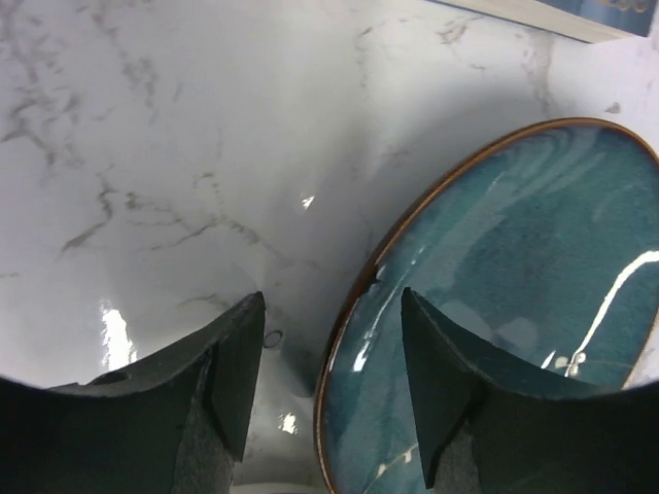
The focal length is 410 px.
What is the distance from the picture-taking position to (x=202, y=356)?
0.086m

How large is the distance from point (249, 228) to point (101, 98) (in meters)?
0.058

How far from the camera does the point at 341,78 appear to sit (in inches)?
5.39

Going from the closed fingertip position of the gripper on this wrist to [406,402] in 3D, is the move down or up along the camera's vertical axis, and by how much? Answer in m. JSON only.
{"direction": "down", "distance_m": 0.054}

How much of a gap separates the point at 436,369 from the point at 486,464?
2.7 centimetres

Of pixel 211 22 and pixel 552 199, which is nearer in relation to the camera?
pixel 211 22

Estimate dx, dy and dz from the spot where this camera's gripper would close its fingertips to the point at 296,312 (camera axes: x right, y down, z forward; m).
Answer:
(-0.014, 0.007, 0.012)

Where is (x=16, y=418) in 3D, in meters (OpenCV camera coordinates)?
(-0.030, 0.016, 0.037)

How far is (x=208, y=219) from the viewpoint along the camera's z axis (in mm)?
134

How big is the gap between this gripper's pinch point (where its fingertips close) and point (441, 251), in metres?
0.050

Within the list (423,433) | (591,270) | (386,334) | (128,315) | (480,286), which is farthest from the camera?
(591,270)

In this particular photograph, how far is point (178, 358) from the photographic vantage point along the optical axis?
3.34 inches

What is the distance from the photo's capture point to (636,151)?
0.179 meters

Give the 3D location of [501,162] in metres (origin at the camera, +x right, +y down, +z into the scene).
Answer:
(0.064, -0.033, 0.155)

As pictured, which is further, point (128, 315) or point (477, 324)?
point (477, 324)

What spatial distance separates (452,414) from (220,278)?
9.3cm

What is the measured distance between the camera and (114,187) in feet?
0.389

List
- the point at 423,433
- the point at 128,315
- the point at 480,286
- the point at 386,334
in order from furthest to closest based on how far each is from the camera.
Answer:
the point at 480,286, the point at 386,334, the point at 128,315, the point at 423,433

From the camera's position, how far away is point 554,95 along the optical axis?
0.596ft

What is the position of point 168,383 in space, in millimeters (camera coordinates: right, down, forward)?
(-28, 23, 67)

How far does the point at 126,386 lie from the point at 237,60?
98 millimetres

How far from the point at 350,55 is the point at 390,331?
0.105 meters

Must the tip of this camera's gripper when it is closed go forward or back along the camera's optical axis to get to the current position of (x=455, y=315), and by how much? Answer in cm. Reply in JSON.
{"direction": "forward", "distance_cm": 3.8}

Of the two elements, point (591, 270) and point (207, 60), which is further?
point (591, 270)

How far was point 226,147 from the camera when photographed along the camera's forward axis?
0.422ft

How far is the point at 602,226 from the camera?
19.8 centimetres

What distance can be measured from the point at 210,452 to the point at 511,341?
0.576ft
